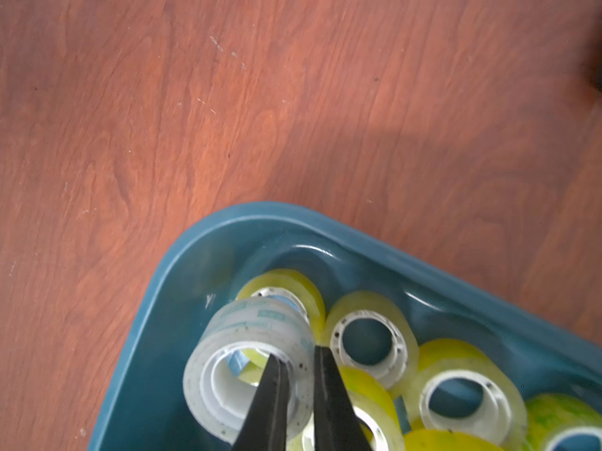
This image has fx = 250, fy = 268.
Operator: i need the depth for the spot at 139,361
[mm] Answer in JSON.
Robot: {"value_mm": 106}
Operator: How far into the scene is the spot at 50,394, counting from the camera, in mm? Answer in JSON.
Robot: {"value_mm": 194}
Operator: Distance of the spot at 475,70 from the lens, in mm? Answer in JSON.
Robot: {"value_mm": 127}
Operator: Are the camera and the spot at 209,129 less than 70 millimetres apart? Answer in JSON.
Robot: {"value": false}
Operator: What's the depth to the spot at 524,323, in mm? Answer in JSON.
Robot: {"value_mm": 67}
